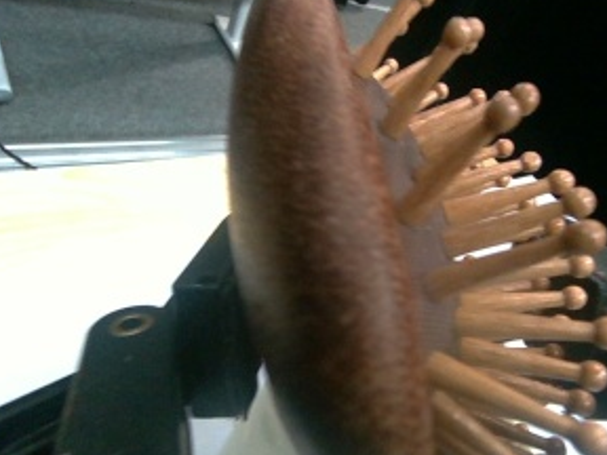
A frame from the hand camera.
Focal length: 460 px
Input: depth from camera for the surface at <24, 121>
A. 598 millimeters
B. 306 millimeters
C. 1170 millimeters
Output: C
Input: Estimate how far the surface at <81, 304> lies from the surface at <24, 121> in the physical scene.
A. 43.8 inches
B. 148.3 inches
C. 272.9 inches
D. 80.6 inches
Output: A
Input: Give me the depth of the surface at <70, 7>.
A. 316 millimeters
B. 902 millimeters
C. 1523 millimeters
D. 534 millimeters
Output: C
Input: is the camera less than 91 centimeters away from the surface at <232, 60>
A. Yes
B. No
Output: B
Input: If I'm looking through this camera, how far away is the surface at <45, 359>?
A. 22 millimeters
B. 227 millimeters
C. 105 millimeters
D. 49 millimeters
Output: B
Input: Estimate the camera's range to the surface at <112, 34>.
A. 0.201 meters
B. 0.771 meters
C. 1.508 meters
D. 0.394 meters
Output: C
